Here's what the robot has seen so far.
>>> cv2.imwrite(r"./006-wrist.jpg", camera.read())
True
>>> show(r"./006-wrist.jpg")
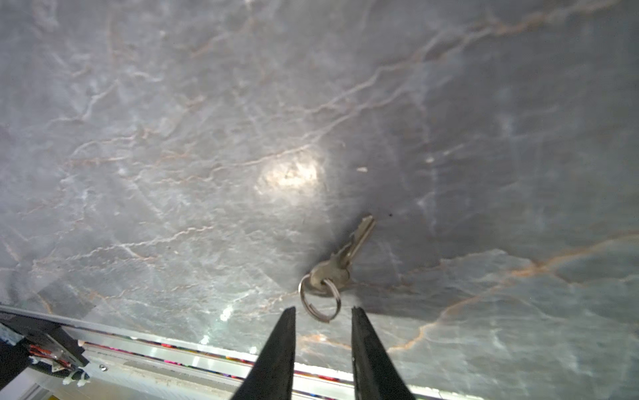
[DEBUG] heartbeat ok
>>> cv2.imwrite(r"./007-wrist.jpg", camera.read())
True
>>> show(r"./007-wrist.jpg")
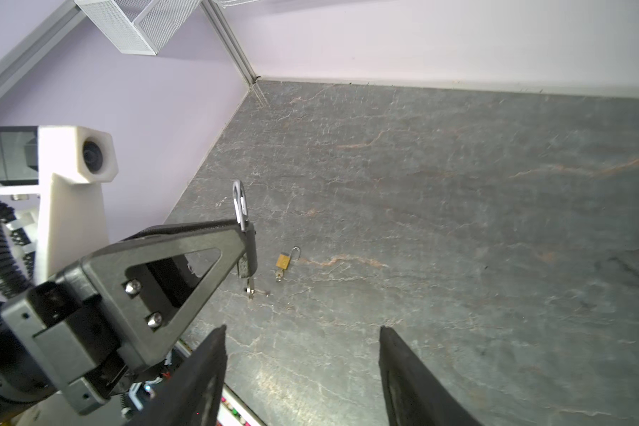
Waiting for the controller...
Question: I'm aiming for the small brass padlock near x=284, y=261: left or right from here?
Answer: Left for the small brass padlock near x=284, y=261.

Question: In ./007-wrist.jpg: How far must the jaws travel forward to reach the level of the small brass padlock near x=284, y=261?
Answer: About 32.7 cm along the axis.

